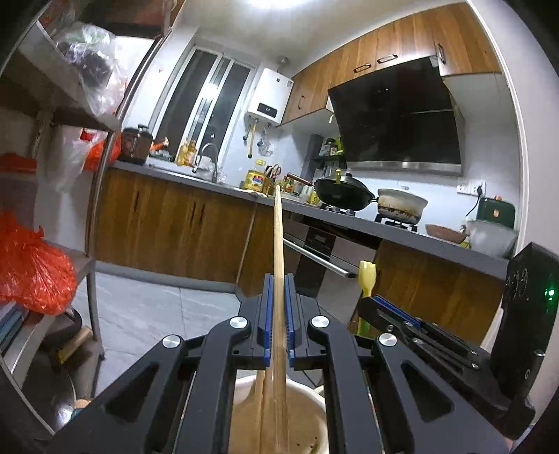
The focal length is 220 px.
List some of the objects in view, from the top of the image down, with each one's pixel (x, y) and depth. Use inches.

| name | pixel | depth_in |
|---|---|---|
| white water heater | [268, 103] | 71.0 |
| black range hood | [400, 117] | 37.4 |
| yellow can | [254, 180] | 71.6 |
| black wok | [345, 191] | 43.0 |
| white cooking pot | [403, 206] | 30.9 |
| brown bowl | [440, 232] | 21.8 |

